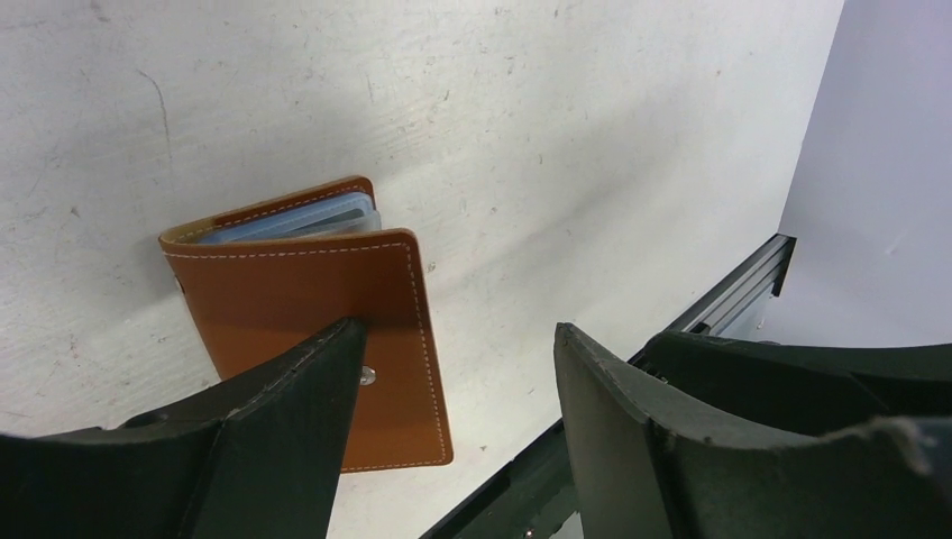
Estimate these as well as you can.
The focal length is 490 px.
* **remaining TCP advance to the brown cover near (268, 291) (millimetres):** 7
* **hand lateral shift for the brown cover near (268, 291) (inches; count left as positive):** +2.2
